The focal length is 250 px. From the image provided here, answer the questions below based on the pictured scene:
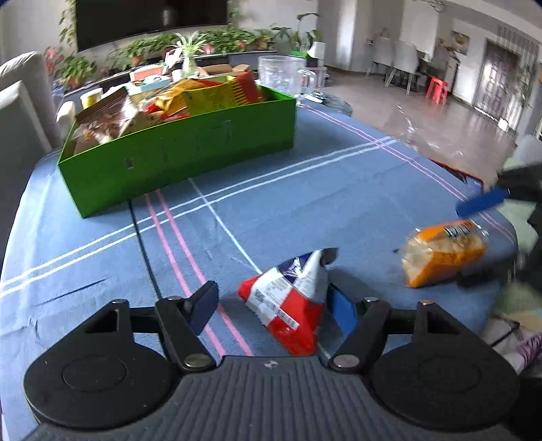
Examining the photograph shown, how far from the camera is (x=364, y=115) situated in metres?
2.13

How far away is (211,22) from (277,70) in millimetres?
2564

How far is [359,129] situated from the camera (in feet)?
1.28

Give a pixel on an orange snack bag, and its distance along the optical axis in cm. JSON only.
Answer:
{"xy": [443, 251], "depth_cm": 14.7}

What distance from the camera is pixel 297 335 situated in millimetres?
128

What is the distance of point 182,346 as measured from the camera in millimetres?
66

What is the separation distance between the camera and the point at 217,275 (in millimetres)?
177

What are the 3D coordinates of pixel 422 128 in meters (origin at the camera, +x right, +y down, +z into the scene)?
(1.616, -1.064, 2.226)

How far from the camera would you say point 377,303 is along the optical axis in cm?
10.0

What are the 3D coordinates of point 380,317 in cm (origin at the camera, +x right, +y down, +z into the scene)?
(4.1, 3.4, 8.5)

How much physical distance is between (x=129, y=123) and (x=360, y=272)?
0.26m

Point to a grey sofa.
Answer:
(20, 112)

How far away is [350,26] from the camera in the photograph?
3.12 m

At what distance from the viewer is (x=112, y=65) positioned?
5.481 ft

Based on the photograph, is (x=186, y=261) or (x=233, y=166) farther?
(x=233, y=166)

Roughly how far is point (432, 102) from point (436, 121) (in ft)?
4.04

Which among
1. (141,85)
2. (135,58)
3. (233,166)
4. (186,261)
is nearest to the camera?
(186,261)

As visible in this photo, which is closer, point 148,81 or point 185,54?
point 148,81

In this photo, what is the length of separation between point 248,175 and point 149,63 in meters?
2.40

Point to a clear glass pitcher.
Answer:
[284, 76]

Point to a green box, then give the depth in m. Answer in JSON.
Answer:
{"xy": [189, 152], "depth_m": 0.248}
